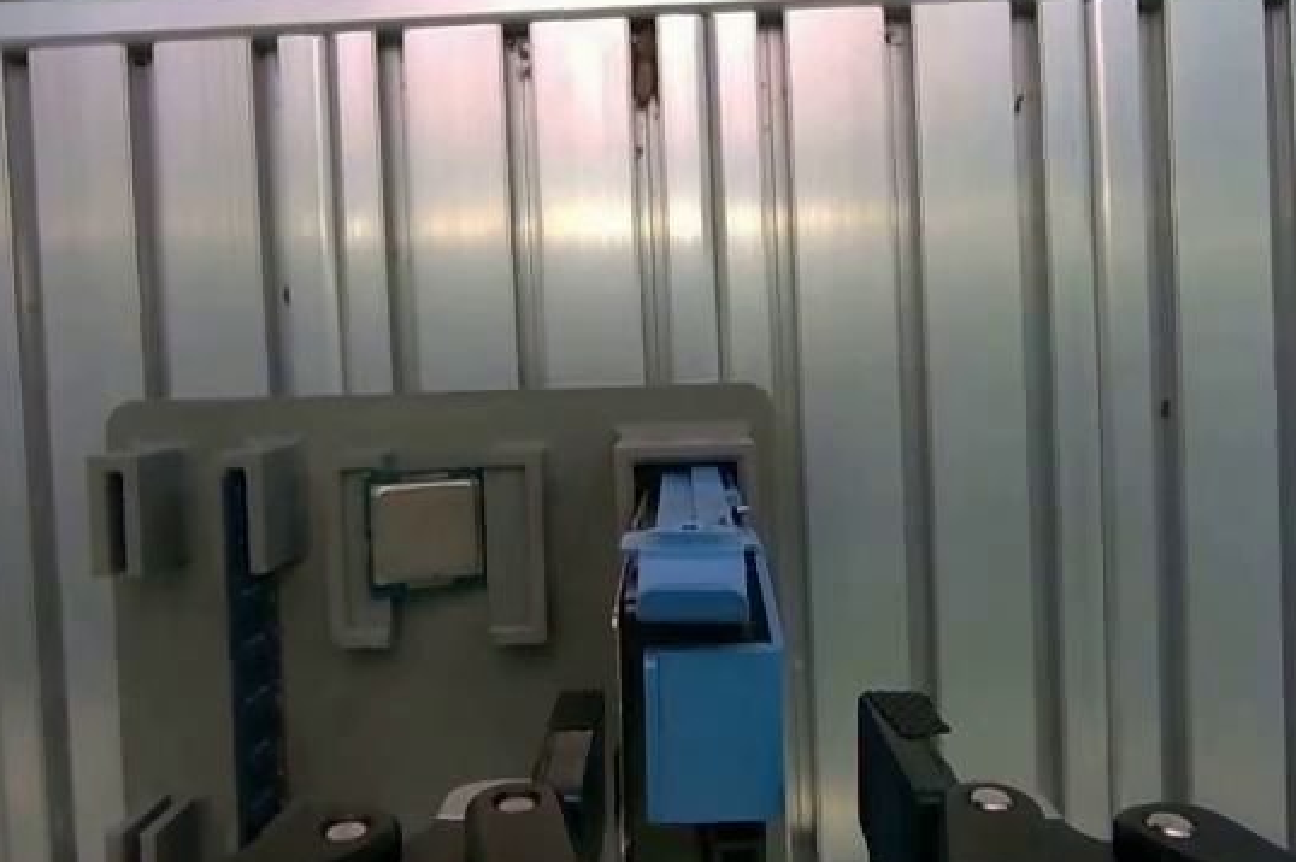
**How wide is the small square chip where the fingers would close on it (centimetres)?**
About 3.2cm across.

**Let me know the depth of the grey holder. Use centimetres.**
It's 29.3cm away.

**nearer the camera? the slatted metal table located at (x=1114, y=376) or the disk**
The disk sits closer.

